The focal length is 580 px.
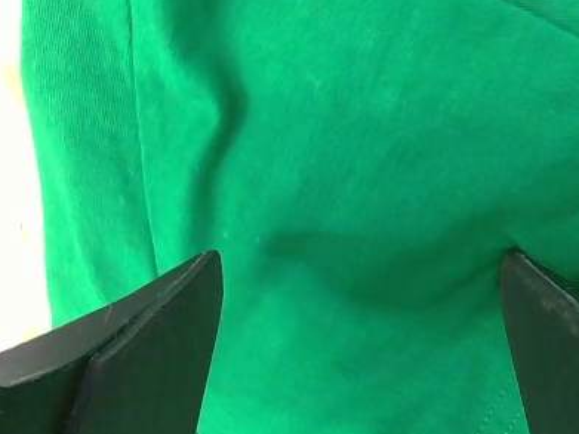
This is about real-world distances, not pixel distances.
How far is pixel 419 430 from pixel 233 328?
2.45 inches

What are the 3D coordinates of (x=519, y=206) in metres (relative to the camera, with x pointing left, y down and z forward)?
(-0.054, -0.002, 0.133)

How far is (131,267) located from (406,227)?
0.288 ft

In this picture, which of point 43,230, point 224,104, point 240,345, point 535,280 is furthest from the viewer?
point 43,230

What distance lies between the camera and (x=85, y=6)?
16.4 cm

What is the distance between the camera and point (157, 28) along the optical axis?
153 millimetres

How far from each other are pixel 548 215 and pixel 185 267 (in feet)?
0.28

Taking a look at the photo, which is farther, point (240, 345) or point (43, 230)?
point (43, 230)

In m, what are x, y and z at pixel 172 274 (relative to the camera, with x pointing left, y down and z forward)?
(0.024, 0.012, 0.128)

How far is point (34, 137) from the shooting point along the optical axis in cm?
18.5

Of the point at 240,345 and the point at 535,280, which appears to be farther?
the point at 240,345

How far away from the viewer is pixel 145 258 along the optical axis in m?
0.18

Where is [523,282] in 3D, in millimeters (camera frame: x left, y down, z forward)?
(-51, 14, 123)

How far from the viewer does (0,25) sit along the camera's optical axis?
0.615 feet

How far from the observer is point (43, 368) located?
3.15 inches

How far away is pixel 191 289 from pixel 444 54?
0.249ft

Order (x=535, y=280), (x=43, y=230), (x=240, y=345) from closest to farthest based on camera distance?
(x=535, y=280)
(x=240, y=345)
(x=43, y=230)

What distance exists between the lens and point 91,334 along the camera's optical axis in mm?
95

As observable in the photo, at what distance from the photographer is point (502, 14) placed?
0.400 ft

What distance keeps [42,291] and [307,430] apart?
108mm

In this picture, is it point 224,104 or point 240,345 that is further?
point 240,345

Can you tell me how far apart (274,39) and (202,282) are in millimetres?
62

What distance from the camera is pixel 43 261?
0.704 feet
